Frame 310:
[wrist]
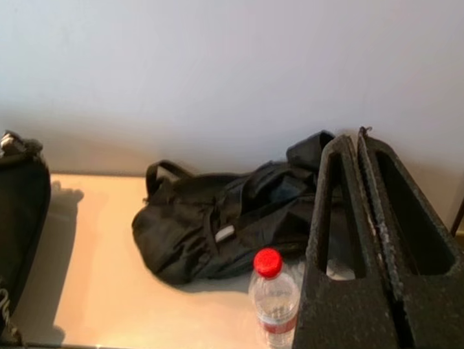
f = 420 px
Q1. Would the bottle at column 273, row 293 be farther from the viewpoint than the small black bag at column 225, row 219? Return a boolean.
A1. false

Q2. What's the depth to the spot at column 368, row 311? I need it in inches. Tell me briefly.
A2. It's roughly 3.0 inches from the lens.

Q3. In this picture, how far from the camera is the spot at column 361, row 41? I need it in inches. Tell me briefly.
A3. That's 23.5 inches.

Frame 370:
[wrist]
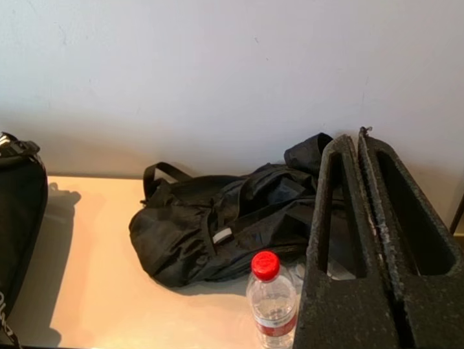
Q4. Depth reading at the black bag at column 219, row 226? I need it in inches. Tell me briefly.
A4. About 27.5 inches.

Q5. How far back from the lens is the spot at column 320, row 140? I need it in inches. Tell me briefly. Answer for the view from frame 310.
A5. Roughly 27.6 inches from the viewpoint.

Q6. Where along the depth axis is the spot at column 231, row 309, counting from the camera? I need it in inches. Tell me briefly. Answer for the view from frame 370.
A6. 27.3 inches or so.

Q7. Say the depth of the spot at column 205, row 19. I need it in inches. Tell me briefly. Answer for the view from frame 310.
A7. The spot at column 205, row 19 sits about 24.7 inches away.

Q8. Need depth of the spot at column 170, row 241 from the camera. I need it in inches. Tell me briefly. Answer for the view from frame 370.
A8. Maybe 27.4 inches.

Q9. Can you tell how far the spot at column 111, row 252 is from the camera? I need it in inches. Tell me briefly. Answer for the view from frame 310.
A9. The depth is 32.0 inches.

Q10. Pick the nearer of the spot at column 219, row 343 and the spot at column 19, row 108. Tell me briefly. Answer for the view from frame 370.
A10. The spot at column 219, row 343 is closest.

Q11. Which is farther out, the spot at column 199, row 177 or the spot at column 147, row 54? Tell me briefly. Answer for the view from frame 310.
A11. the spot at column 199, row 177

